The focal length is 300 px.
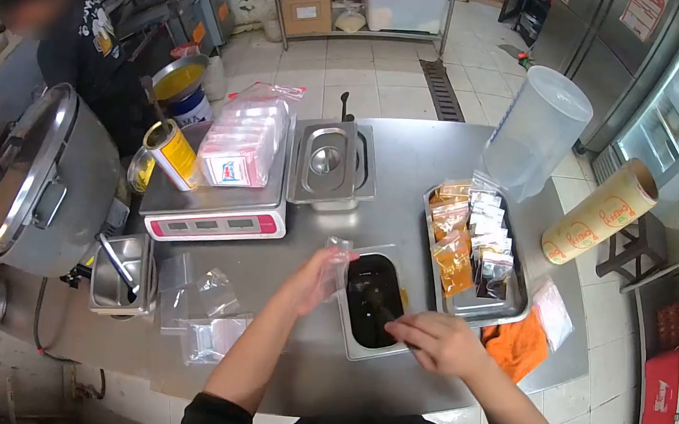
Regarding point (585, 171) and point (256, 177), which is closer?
point (256, 177)

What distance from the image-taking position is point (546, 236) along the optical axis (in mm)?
550

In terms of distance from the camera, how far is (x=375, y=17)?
6.890ft

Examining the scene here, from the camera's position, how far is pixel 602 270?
51.99 inches

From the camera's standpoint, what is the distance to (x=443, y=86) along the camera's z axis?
2.059 meters

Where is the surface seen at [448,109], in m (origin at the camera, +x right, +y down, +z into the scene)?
(0.766, -0.744, 1.919)

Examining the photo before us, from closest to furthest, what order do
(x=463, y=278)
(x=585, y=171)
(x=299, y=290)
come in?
1. (x=299, y=290)
2. (x=463, y=278)
3. (x=585, y=171)

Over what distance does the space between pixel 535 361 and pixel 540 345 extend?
0.036 metres

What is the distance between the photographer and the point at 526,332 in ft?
1.522

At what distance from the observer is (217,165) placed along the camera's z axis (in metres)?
0.498

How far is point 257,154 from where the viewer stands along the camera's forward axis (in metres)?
0.492

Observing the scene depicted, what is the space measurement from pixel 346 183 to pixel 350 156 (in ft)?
0.174

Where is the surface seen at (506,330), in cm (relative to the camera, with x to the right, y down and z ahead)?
(32.7, 22.6, 47.3)

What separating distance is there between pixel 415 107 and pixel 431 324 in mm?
1864

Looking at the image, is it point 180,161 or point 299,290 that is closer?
point 299,290

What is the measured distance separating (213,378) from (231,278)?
0.242 m

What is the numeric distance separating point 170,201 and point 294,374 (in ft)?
1.487

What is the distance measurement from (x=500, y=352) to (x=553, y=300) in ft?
0.559

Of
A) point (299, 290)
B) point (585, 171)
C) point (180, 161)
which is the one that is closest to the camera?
point (299, 290)

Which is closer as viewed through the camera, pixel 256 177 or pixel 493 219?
pixel 256 177

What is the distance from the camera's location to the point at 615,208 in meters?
0.341

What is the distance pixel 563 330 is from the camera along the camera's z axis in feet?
1.490

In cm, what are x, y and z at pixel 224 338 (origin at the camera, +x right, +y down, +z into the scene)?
(-22.3, 23.6, 49.3)
